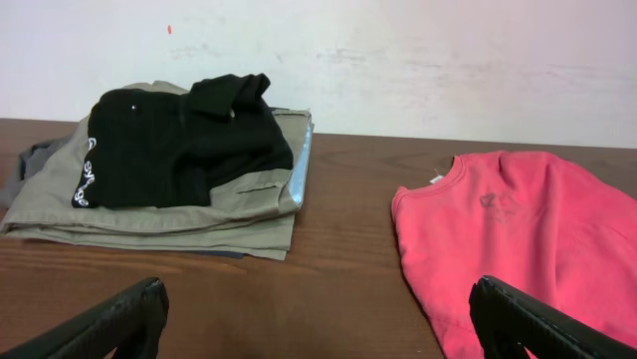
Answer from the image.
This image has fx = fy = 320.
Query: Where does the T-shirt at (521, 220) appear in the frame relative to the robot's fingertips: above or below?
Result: In the frame, the T-shirt at (521, 220) is above the robot's fingertips.
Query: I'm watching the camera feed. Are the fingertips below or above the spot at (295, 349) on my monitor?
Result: In the camera image, the fingertips are above the spot at (295, 349).
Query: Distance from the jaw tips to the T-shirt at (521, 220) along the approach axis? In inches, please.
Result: Approximately 10.9 in.
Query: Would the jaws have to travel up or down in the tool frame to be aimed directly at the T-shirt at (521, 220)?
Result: You'd move down.
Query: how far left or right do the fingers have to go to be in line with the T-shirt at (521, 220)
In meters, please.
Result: Around 0.256 m to the right.
